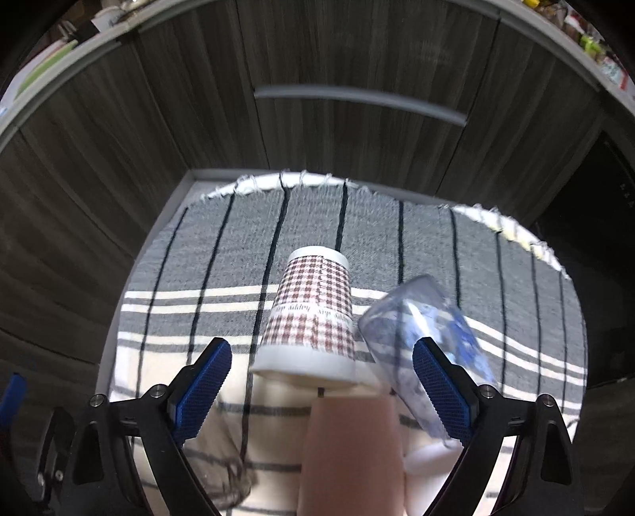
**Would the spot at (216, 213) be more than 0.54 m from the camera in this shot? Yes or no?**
No

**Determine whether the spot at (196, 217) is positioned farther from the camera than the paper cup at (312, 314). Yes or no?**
Yes

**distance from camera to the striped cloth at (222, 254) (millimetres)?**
The striped cloth at (222, 254) sits about 236 mm away.

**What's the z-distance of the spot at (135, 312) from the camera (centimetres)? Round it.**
Its depth is about 21 cm.

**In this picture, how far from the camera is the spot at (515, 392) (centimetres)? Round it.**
16 cm from the camera.

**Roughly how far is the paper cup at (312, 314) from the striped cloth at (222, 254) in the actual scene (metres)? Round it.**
I'd say 0.14 m.

